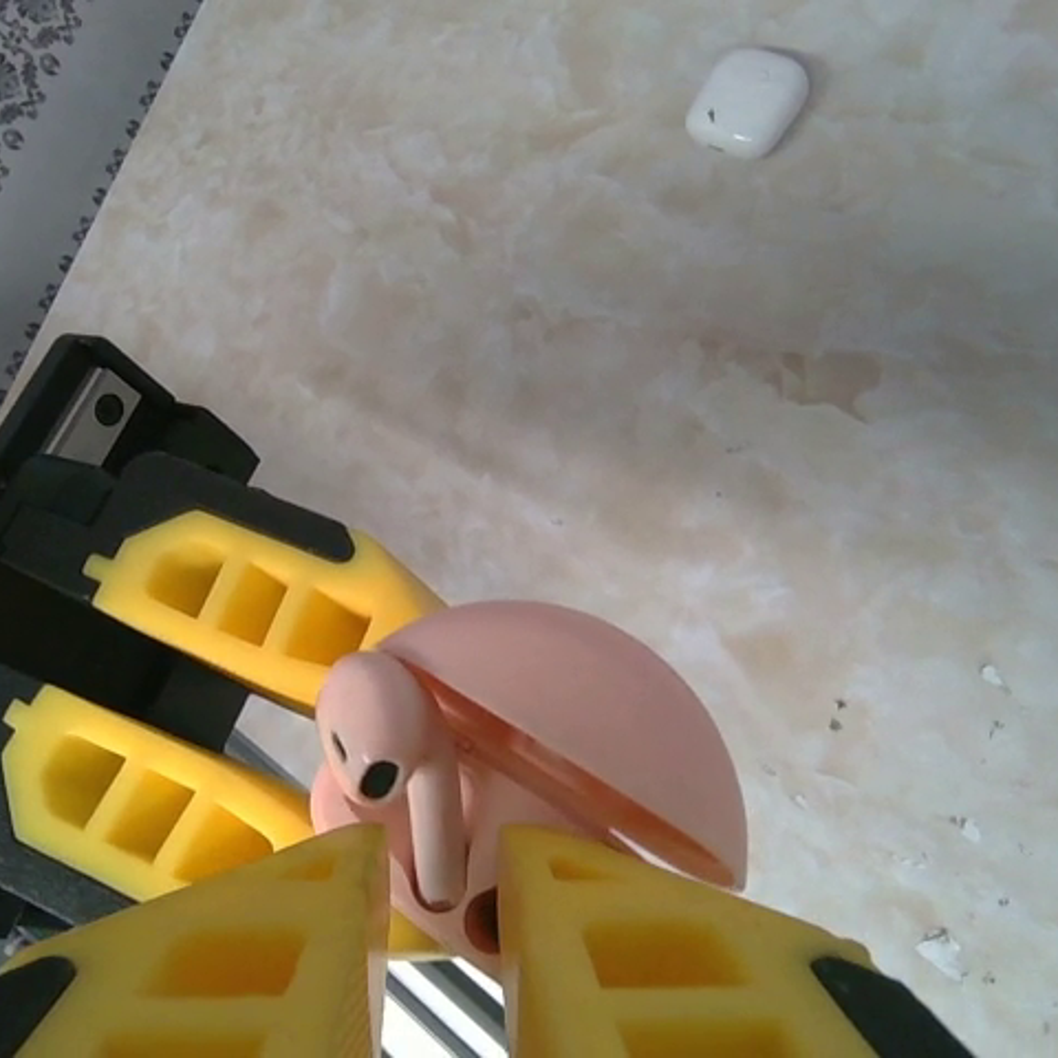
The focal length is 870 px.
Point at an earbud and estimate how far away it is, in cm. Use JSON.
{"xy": [386, 739], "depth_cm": 9.3}
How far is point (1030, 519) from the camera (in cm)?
30.9
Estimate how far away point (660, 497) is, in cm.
37.8
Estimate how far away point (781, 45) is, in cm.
39.3
